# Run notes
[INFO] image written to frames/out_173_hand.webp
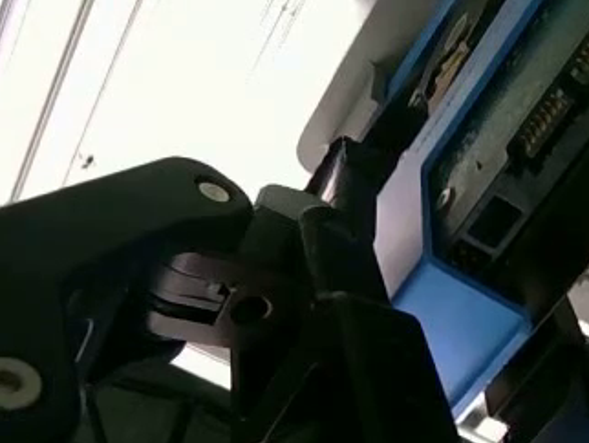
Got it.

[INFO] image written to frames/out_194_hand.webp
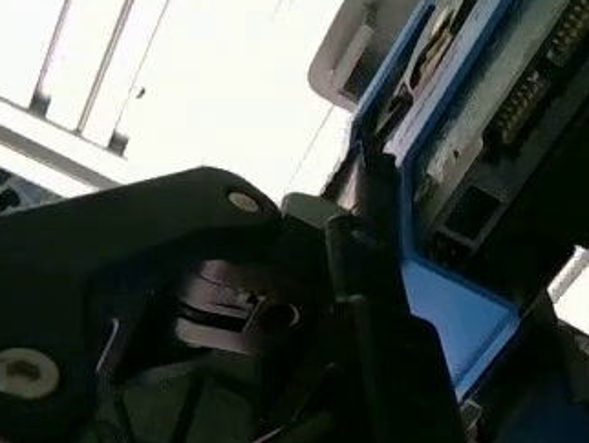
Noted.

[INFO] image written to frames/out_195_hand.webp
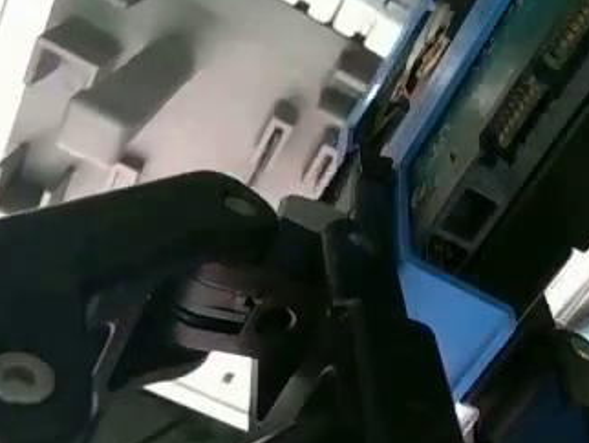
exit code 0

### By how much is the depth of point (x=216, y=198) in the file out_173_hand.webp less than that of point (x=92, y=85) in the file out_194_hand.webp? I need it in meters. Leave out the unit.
0.259

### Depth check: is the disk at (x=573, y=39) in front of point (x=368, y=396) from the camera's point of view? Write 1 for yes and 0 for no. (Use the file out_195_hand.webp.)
0

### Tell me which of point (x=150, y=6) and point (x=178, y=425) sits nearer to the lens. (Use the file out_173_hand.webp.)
point (x=150, y=6)

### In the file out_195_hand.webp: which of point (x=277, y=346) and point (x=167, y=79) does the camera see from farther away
point (x=167, y=79)

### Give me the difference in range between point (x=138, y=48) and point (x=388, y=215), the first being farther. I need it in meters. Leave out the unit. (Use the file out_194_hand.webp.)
0.229

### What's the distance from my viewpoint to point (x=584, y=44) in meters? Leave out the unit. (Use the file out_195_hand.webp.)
0.107

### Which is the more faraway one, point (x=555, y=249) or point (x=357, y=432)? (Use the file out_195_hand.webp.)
point (x=555, y=249)

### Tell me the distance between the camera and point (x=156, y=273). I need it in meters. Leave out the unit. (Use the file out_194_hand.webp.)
0.093

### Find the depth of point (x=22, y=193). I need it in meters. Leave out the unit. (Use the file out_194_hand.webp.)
1.353

